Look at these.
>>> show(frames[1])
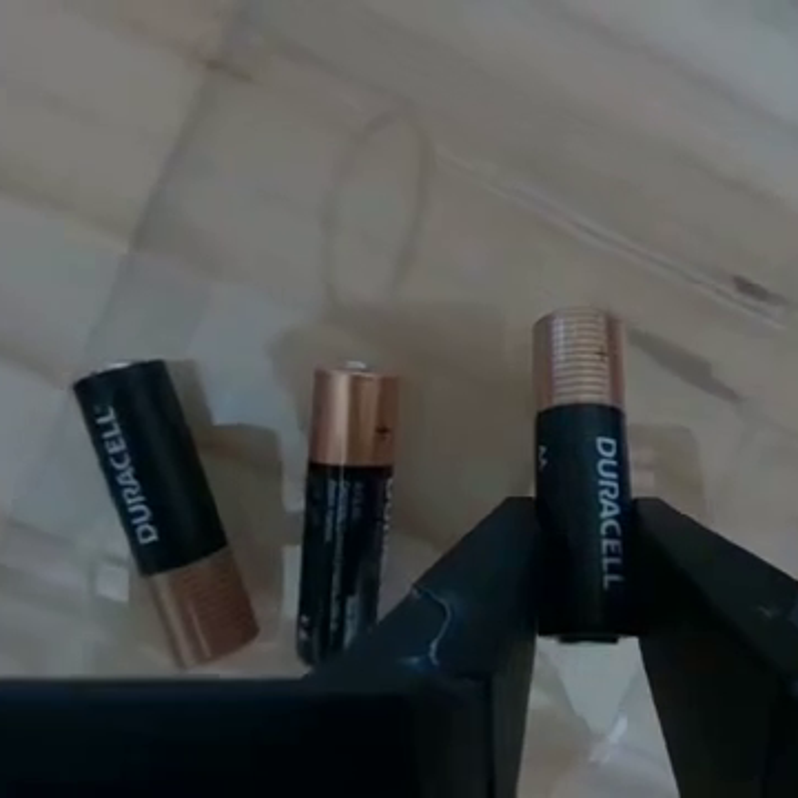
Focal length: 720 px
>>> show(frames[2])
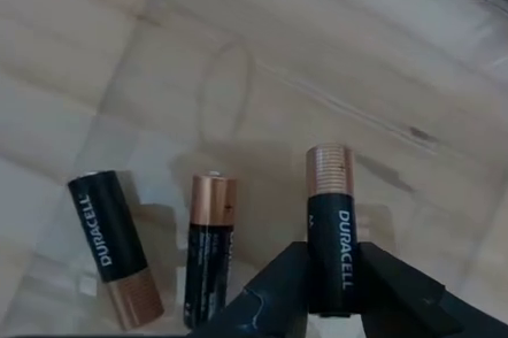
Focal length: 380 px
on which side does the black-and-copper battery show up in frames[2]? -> left
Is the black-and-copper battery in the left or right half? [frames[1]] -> left
